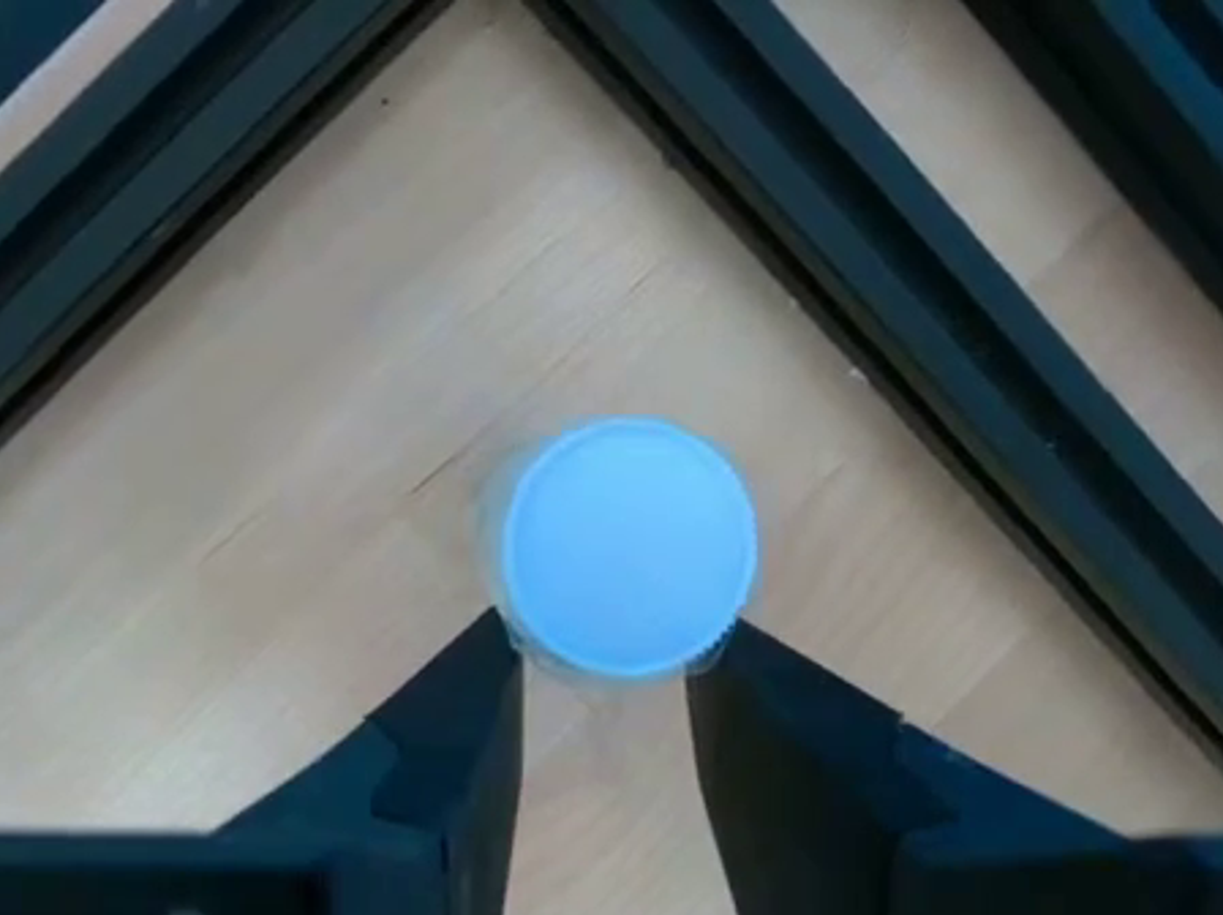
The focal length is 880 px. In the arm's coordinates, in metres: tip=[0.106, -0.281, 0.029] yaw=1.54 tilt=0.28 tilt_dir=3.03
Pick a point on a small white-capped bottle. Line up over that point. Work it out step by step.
Small white-capped bottle: at (627, 546)
Where the gripper would land: (625, 640)
Offset right in the picture ≈ -0.002 m
Offset up in the picture ≈ 0.015 m
Picture right, in the arm's axes = (cos(yaw), sin(yaw)) = (cos(1.54), sin(1.54)) = (0.031, 1.000)
Picture up, in the arm's axes = (-sin(yaw), cos(yaw)) = (-1.000, 0.031)
Move = offset right × picture right + offset up × picture up = -0.002 × (0.031, 1.000) + 0.015 × (-1.000, 0.031) = (-0.015, -0.002) m
New position = tip + move = (0.106, -0.281) + (-0.015, -0.002) = (0.091, -0.283) m
Length of the move = √((-0.015)² + (-0.002)²) = 0.015 m
Lined up before the move (within 0.02 m)? 0.015 < 0.02, so yes
